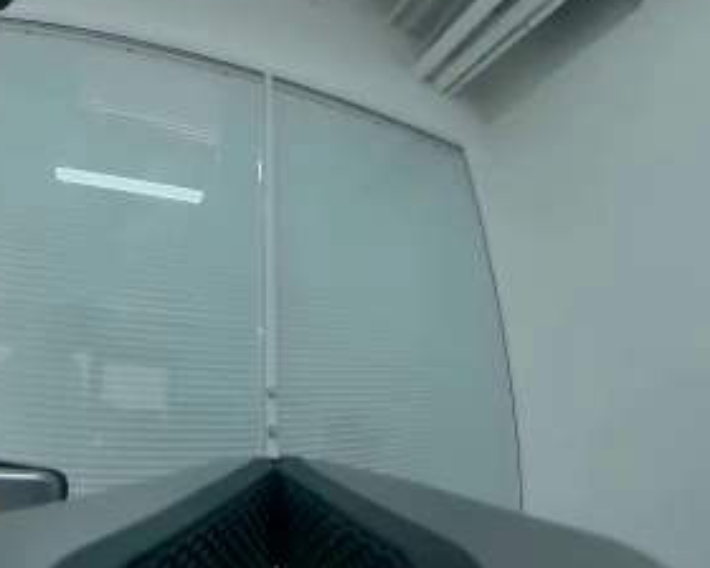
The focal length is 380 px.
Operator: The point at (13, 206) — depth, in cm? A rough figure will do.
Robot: ~77 centimetres
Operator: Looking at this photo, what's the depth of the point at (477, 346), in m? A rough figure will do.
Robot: ~1.59 metres
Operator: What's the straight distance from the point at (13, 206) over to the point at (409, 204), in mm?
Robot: ~1434 millimetres
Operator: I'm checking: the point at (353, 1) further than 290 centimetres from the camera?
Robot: Nope
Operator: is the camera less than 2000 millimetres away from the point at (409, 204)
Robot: Yep
